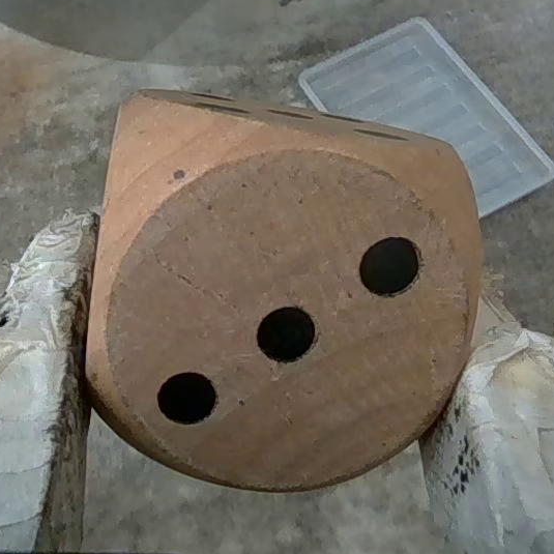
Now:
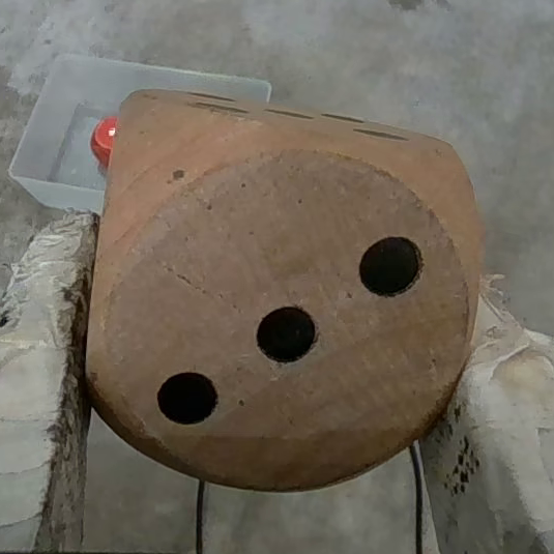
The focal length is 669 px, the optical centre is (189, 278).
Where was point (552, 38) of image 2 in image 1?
out of view
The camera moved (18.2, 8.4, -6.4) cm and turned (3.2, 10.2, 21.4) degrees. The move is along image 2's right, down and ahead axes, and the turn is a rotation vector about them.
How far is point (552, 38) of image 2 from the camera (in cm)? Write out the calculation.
In image 1: out of view, so can't triangulate
Depth by eye ≈ 81.6 cm
